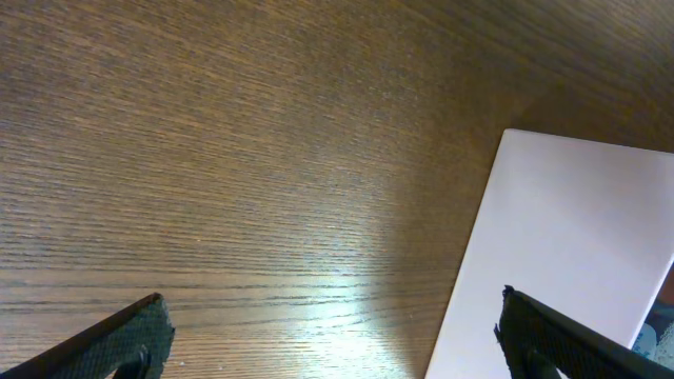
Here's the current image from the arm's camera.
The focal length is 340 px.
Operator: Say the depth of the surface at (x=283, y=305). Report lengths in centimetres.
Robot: 17.9 centimetres
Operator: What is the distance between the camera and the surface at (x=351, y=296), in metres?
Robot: 0.194 metres
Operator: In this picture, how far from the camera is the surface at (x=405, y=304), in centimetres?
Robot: 21.2 centimetres
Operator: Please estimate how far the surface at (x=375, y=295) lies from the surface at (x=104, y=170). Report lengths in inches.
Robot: 5.9 inches
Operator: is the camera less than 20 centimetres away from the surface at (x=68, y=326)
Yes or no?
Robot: yes
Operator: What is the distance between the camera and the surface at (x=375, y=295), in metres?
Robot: 0.201 metres
